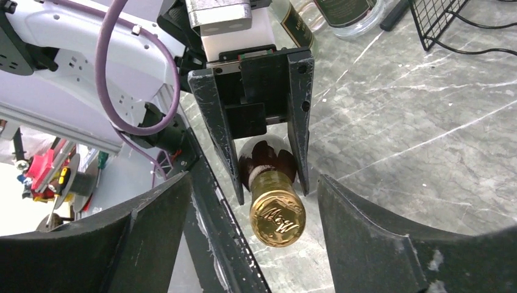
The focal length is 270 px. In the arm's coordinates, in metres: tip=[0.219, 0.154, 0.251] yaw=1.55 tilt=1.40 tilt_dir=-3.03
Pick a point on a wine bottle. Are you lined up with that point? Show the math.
Wine bottle: pixel (259, 158)
Spot straight below the gripper: (268, 185)
Gap right in the image ~ -0.042 m
Gap up in the image ~ 0.046 m
Image right, in the arm's axes = (cos(yaw), sin(yaw)) = (cos(1.55), sin(1.55)) = (0.021, 1.000)
Image up, in the arm's axes = (-sin(yaw), cos(yaw)) = (-1.000, 0.021)
Move = gap right * image right + gap up * image up = -0.042 * (0.021, 1.000) + 0.046 * (-1.000, 0.021) = (-0.047, -0.041) m
Goal = tip + move = (0.219, 0.154) + (-0.047, -0.041) = (0.172, 0.113) m
Distance to move = sqrt((-0.047)**2 + (-0.041)**2) = 0.062 m
Lined up (within 0.02 m)? 0.062 >= 0.02, so no
